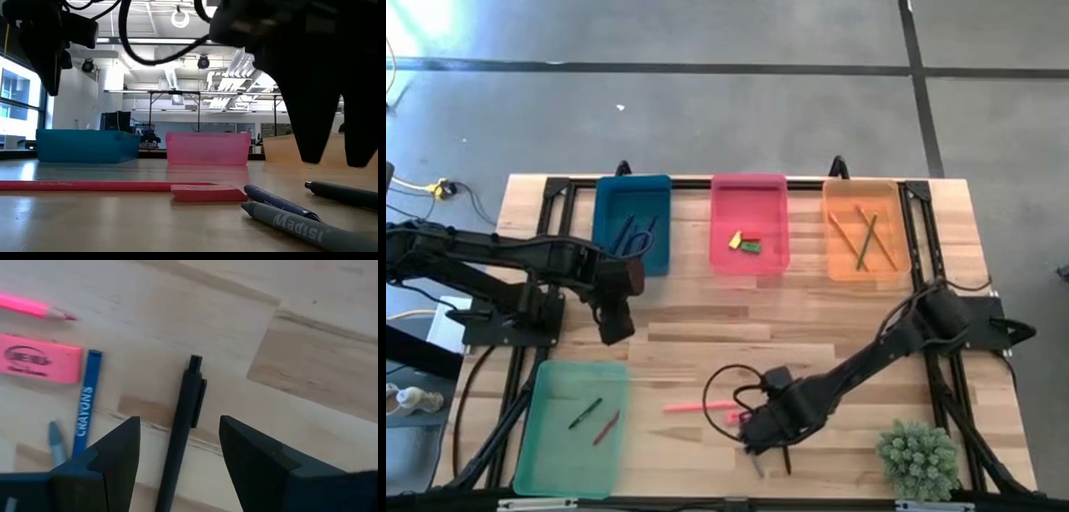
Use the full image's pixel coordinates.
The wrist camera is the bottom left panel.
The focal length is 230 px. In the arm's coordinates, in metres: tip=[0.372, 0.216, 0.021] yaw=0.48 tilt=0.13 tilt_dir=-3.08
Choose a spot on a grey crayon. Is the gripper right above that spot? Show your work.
Grey crayon: at (55, 441)
Going straight down, the gripper lands at: (183, 409)
Error right in the picture ≈ -0.078 m
Error up in the picture ≈ -0.024 m
Picture right, in the arm's axes = (cos(yaw), sin(yaw)) = (cos(0.48), sin(0.48)) = (0.887, 0.462)
Picture up, in the arm's axes = (-sin(yaw), cos(yaw)) = (-0.462, 0.887)
Move = error right × picture right + error up × picture up = -0.078 × (0.887, 0.462) + (-0.024) × (-0.462, 0.887) = (-0.058, -0.057) m
Goal = tip + move = (0.372, 0.216) + (-0.058, -0.057) = (0.314, 0.159) m
Length of the move = √((-0.058)² + (-0.057)²) = 0.081 m
Lined up (within 0.02 m)? 0.081 ≥ 0.02, so no
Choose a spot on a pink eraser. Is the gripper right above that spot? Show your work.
Pink eraser: at (34, 354)
Going straight down, the gripper lands at: (183, 409)
Error right in the picture ≈ -0.083 m
Error up in the picture ≈ 0.030 m
Picture right, in the arm's axes = (cos(yaw), sin(yaw)) = (cos(0.48), sin(0.48)) = (0.887, 0.462)
Picture up, in the arm's axes = (-sin(yaw), cos(yaw)) = (-0.462, 0.887)
Move = error right × picture right + error up × picture up = -0.083 × (0.887, 0.462) + 0.030 × (-0.462, 0.887) = (-0.087, -0.012) m
Goal = tip + move = (0.372, 0.216) + (-0.087, -0.012) = (0.285, 0.204) m
Length of the move = √((-0.087)² + (-0.012)²) = 0.088 m
Lined up (within 0.02 m)? 0.088 ≥ 0.02, so no
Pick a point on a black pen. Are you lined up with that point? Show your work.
Black pen: at (181, 424)
Going straight down, the gripper lands at: (183, 409)
Error right in the picture ≈ -0.001 m
Error up in the picture ≈ -0.008 m
Picture right, in the arm's axes = (cos(yaw), sin(yaw)) = (cos(0.48), sin(0.48)) = (0.887, 0.462)
Picture up, in the arm's axes = (-sin(yaw), cos(yaw)) = (-0.462, 0.887)
Move = error right × picture right + error up × picture up = -0.001 × (0.887, 0.462) + (-0.008) × (-0.462, 0.887) = (0.003, -0.008) m
Goal = tip + move = (0.372, 0.216) + (0.003, -0.008) = (0.375, 0.208) m
Length of the move = √(0.003² + (-0.008)²) = 0.009 m
Lined up (within 0.02 m)? 0.009 < 0.02, so yes
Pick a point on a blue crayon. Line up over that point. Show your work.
Blue crayon: at (85, 403)
Going straight down, the gripper lands at: (183, 409)
Error right in the picture ≈ -0.055 m
Error up in the picture ≈ 0.003 m
Picture right, in the arm's axes = (cos(yaw), sin(yaw)) = (cos(0.48), sin(0.48)) = (0.887, 0.462)
Picture up, in the arm's axes = (-sin(yaw), cos(yaw)) = (-0.462, 0.887)
Move = error right × picture right + error up × picture up = -0.055 × (0.887, 0.462) + 0.003 × (-0.462, 0.887) = (-0.050, -0.023) m
Goal = tip + move = (0.372, 0.216) + (-0.050, -0.023) = (0.322, 0.193) m
Length of the move = √((-0.050)² + (-0.023)²) = 0.055 m
Lined up before moving (within 0.02 m)? 0.055 ≥ 0.02, so no
